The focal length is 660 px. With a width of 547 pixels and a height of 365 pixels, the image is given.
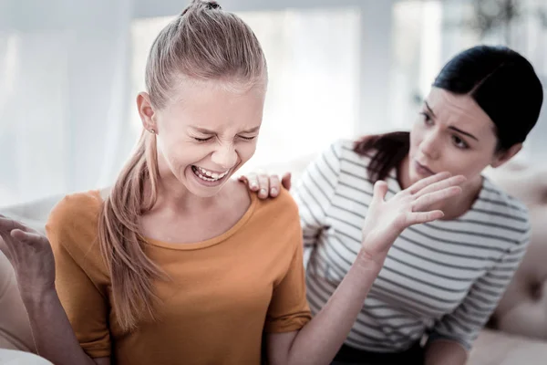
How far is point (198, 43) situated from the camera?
102 cm

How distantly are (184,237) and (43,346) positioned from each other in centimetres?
29

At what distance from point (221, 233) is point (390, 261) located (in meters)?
0.47

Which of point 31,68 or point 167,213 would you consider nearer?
point 167,213

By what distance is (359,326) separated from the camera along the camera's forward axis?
1546 mm

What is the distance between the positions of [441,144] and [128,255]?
2.22ft

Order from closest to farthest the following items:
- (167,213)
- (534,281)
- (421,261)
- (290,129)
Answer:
1. (167,213)
2. (421,261)
3. (534,281)
4. (290,129)

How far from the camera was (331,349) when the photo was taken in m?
1.21

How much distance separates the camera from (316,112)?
2752 mm

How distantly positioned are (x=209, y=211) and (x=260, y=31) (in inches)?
54.8

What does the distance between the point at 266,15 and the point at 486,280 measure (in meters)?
1.37

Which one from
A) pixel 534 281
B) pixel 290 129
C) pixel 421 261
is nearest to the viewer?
pixel 421 261

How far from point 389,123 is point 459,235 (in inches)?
62.7

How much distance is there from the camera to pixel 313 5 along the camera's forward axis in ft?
8.66

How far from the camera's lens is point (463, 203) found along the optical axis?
1523 millimetres

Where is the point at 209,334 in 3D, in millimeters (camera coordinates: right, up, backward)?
(-116, -273, -1183)

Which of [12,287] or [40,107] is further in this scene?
[40,107]

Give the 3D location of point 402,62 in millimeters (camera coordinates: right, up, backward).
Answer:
(596, 554, -3039)

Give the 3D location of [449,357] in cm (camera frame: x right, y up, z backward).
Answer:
(41, -41, -153)

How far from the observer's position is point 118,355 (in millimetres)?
1197

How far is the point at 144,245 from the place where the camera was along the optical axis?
1149 mm

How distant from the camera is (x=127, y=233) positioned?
1133 millimetres

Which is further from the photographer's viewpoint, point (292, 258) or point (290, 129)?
point (290, 129)
